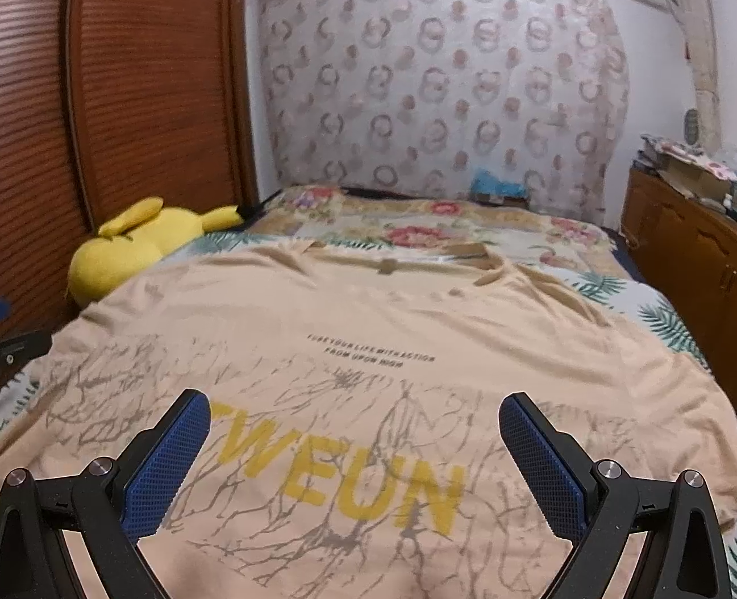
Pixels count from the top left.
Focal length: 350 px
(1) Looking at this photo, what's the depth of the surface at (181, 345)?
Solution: ~272 millimeters.
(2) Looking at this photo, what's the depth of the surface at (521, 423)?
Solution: ~95 millimeters.
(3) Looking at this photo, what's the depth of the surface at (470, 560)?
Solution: ~136 millimeters.
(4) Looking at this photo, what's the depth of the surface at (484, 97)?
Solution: ~1697 millimeters.
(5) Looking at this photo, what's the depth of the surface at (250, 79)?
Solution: ~1837 millimeters.
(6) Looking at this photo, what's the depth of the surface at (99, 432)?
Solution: ~184 millimeters.
